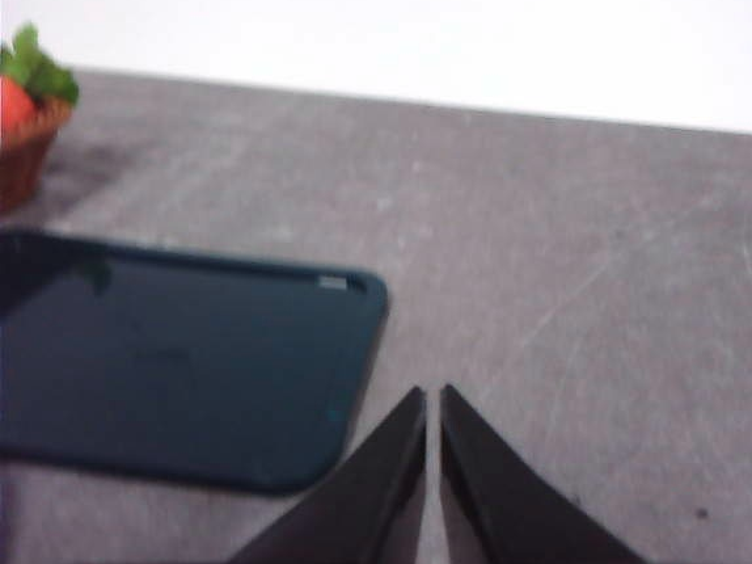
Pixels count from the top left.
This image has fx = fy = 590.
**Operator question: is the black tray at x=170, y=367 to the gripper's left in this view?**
Yes.

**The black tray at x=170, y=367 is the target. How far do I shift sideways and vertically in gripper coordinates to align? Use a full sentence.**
It's 13.2 cm left and 8.7 cm down in the gripper's frame.

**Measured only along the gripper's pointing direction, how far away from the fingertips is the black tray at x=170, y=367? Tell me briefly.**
15.7 cm in the pointing direction.

